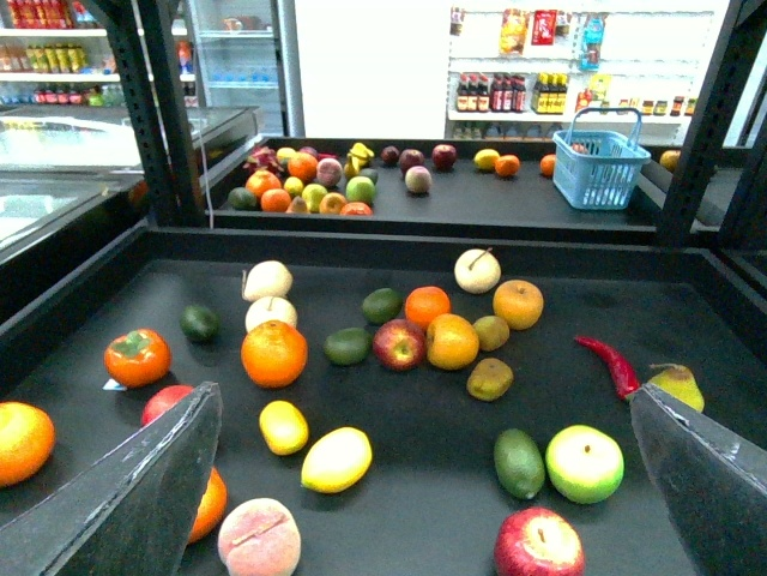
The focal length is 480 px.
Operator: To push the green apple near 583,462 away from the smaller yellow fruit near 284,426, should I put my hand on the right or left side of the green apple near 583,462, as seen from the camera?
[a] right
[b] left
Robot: [b] left
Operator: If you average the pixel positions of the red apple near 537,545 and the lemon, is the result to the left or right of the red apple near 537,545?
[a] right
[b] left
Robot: [b] left
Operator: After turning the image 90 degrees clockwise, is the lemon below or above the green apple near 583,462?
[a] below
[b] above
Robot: [b] above
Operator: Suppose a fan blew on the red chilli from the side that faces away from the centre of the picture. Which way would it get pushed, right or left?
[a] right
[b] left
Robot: [b] left
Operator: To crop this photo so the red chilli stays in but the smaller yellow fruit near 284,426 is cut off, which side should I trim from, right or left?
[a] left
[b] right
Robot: [a] left
